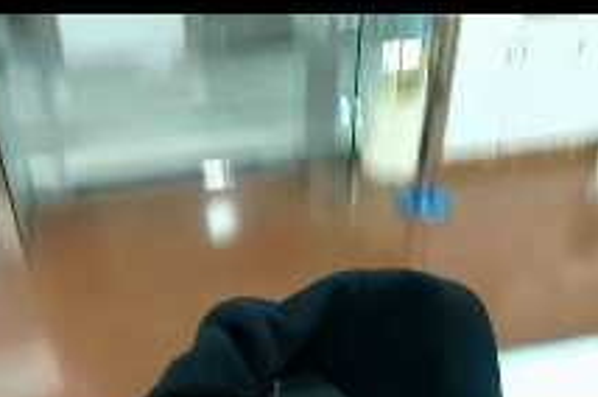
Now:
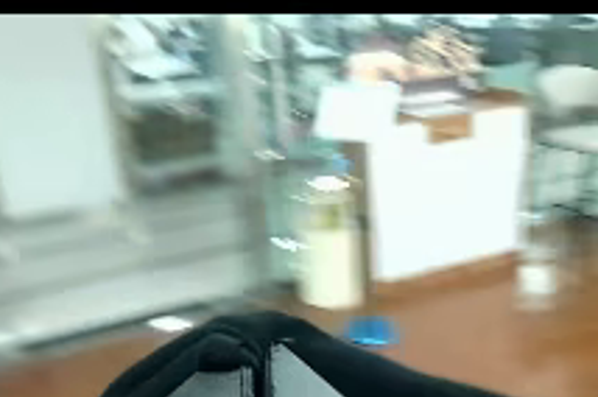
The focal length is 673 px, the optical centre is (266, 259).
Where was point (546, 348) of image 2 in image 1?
out of view
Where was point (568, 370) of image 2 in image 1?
out of view
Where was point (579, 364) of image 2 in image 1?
out of view
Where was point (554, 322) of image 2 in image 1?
out of view
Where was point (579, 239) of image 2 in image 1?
out of view
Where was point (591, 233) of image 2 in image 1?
out of view
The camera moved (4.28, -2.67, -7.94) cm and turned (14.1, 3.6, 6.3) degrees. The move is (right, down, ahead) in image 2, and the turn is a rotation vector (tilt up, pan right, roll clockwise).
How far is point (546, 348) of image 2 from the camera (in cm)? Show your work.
Same point in image 1: out of view, so can't triangulate
Depth by eye ≈ 141.0 cm
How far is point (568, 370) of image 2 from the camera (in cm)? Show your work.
Same point in image 1: out of view, so can't triangulate
Depth by eye ≈ 132.6 cm
